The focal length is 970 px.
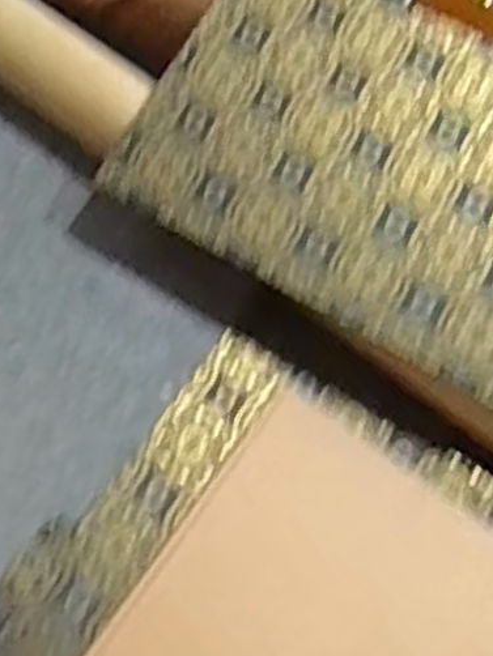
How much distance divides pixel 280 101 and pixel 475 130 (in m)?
0.161

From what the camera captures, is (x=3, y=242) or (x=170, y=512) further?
(x=3, y=242)

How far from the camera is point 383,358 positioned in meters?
0.766

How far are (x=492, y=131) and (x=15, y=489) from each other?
0.474m

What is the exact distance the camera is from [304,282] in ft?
2.511

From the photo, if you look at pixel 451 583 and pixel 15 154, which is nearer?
pixel 451 583

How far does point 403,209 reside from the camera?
2.553ft

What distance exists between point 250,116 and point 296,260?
13.0 cm

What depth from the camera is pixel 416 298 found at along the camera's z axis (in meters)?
0.764

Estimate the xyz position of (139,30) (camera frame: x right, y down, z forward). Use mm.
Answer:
(-97, -270, 854)

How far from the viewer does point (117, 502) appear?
0.751 metres

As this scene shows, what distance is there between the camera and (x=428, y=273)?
0.768 meters

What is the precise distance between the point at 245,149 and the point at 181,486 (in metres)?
0.274

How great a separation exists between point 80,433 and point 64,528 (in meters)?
0.075

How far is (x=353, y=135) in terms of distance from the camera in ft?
2.603

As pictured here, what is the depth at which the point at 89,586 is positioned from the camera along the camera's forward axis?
72.2 cm

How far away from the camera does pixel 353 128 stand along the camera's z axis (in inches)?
31.31

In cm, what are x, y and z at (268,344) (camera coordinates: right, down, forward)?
(1.8, 1.3, 81.6)

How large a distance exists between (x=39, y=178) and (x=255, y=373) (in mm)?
265

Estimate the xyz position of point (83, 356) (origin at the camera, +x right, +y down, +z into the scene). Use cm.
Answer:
(-13.4, 2.3, 79.6)
